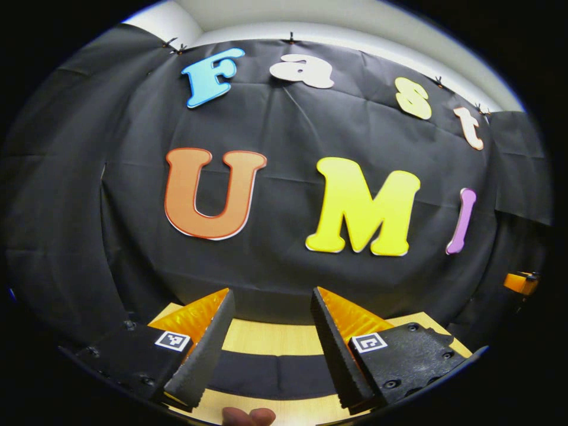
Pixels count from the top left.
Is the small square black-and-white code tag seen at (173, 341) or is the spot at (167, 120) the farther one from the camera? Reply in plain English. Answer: That would be the spot at (167, 120).
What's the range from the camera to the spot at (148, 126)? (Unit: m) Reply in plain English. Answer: 0.487 meters from the camera.
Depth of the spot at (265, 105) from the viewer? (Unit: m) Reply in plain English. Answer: Depth: 0.547 meters.
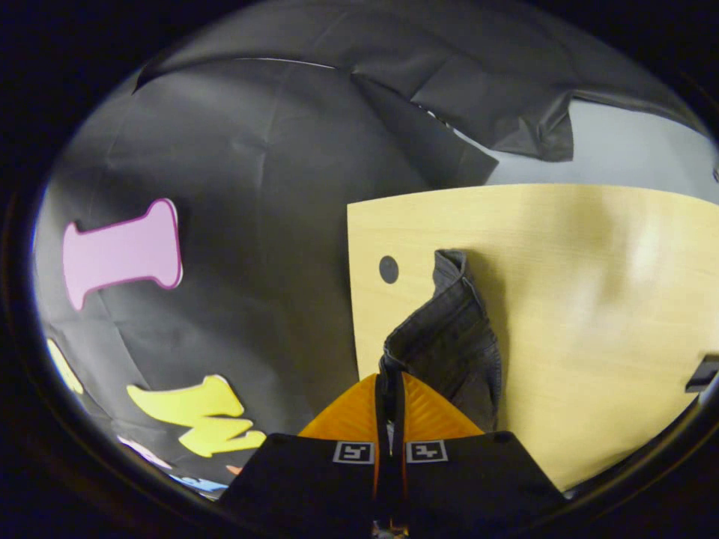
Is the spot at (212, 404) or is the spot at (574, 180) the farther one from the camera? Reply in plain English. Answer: That would be the spot at (574, 180).
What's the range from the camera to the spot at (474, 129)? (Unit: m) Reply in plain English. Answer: 0.614 meters from the camera.
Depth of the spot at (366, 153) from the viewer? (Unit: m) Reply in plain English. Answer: Depth: 0.479 meters.
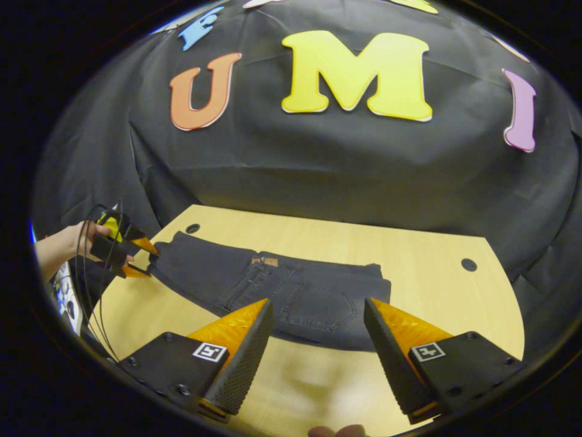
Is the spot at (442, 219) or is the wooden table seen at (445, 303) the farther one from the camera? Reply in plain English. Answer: That would be the spot at (442, 219).
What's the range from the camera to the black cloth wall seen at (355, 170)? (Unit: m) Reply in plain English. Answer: 0.468 meters from the camera.
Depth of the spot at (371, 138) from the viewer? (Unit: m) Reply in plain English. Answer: Depth: 0.403 meters.
